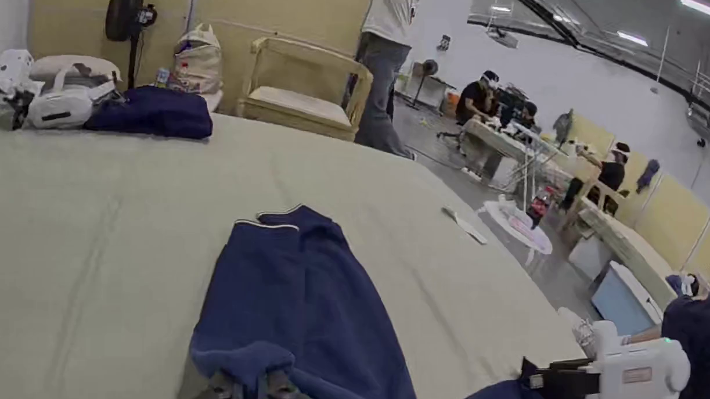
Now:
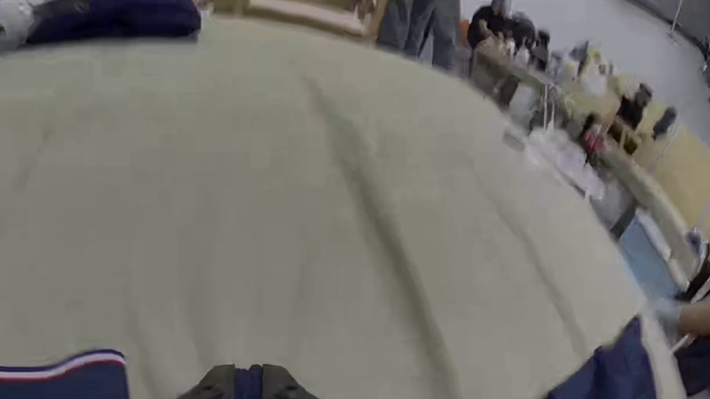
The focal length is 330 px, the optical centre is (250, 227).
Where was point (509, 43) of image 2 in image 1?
[494, 119]
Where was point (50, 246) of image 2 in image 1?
[132, 268]
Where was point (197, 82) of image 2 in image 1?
[211, 178]
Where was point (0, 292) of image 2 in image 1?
[105, 288]
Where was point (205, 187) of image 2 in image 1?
[215, 246]
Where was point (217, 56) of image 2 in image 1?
[224, 157]
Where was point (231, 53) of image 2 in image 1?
[234, 154]
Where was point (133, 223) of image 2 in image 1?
[177, 261]
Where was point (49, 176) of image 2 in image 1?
[125, 232]
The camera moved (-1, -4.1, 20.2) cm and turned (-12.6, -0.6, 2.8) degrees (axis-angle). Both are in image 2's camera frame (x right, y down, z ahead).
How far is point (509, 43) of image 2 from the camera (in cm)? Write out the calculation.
In image 1: (494, 119)
Lens distortion: too large to triangulate
Depth by eye ≈ 282.4 cm
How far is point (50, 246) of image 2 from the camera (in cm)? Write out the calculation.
In image 1: (132, 268)
Lens distortion: too large to triangulate
Depth by eye ≈ 19.0 cm
